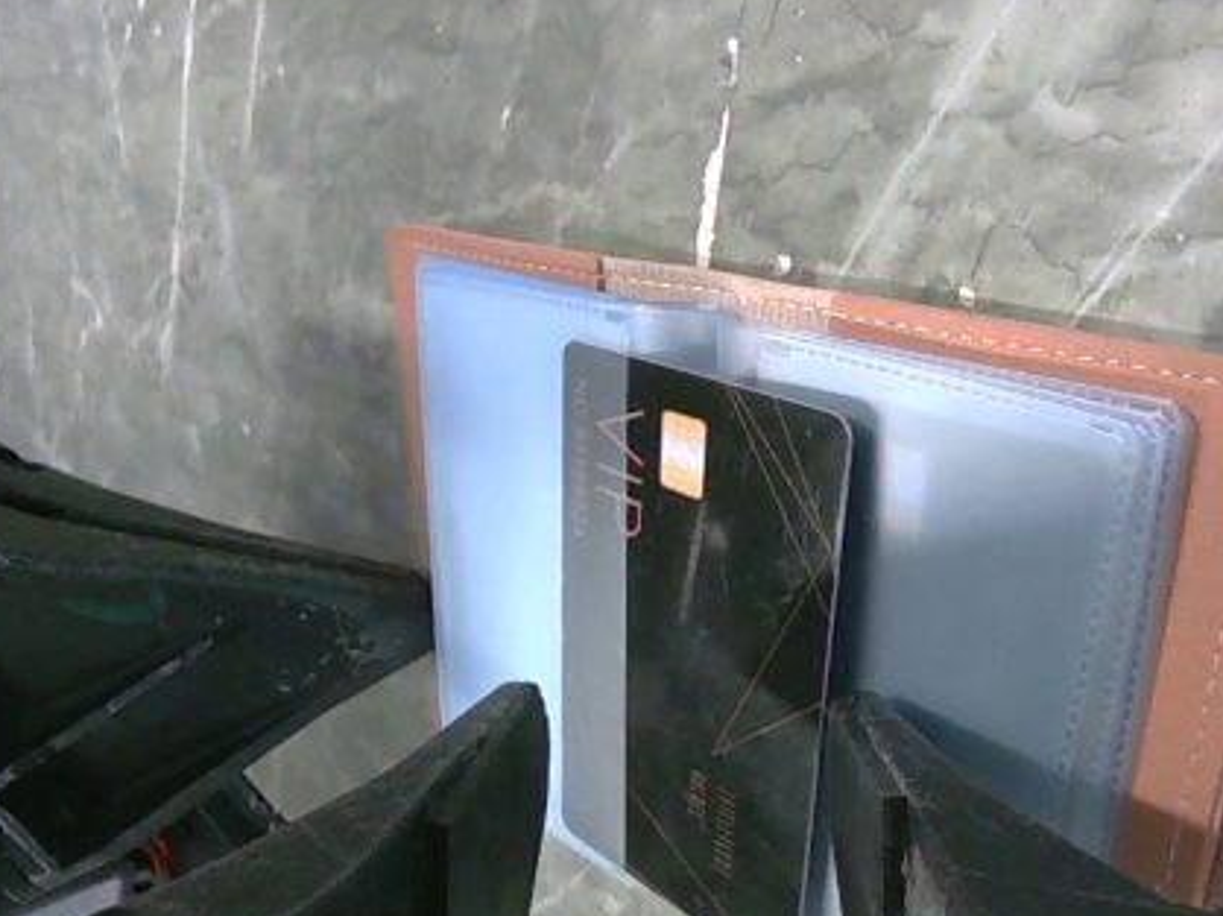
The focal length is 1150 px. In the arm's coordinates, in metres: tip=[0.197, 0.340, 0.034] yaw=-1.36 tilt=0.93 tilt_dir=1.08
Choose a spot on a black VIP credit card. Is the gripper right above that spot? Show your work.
Black VIP credit card: pixel (706, 484)
Where the gripper would land: (764, 678)
Offset right in the picture ≈ -0.012 m
Offset up in the picture ≈ 0.024 m
Picture right, in the arm's axes = (cos(yaw), sin(yaw)) = (cos(-1.36), sin(-1.36)) = (0.209, -0.978)
Picture up, in the arm's axes = (-sin(yaw), cos(yaw)) = (0.978, 0.209)
Move = offset right · picture right + offset up · picture up = -0.012 · (0.209, -0.978) + 0.024 · (0.978, 0.209) = (0.021, 0.017) m
Goal = tip + move = (0.197, 0.340) + (0.021, 0.017) = (0.218, 0.357) m
Length of the move = √(0.021² + 0.017²) = 0.027 m
Lined up (within 0.02 m)? 0.027 ≥ 0.02, so no
